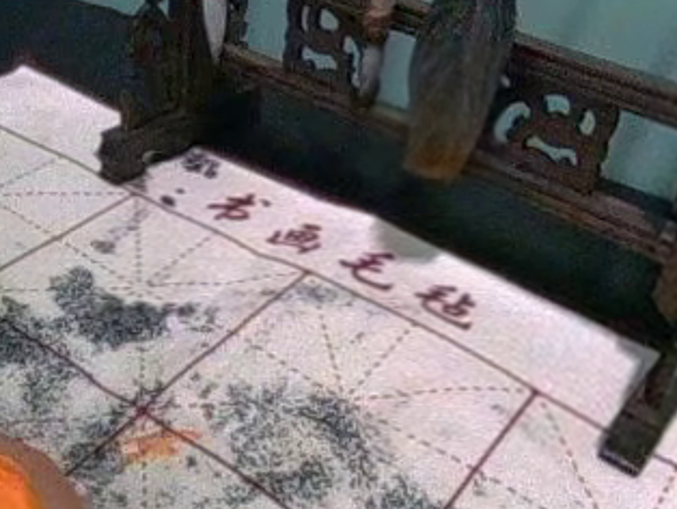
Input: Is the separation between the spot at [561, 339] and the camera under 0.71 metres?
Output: yes
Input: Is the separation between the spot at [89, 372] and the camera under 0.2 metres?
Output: no
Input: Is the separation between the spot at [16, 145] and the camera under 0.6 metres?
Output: yes
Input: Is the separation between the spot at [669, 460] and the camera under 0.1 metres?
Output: no
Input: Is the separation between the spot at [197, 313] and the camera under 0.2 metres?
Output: no
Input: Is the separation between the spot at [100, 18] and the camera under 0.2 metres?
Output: no
